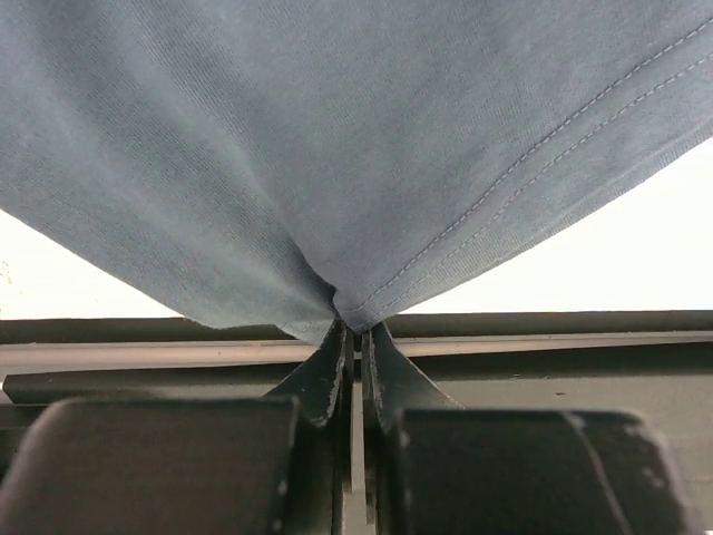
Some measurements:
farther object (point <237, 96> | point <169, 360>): point <169, 360>
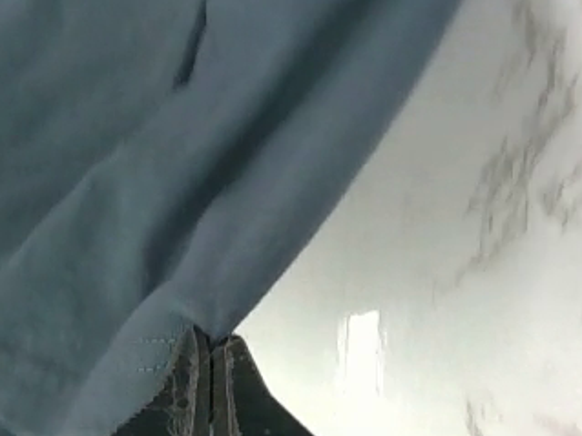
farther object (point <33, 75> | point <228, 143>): point <33, 75>
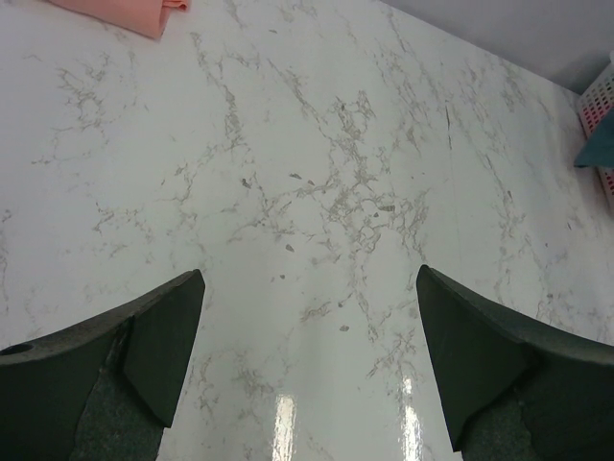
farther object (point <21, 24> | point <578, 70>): point <578, 70>
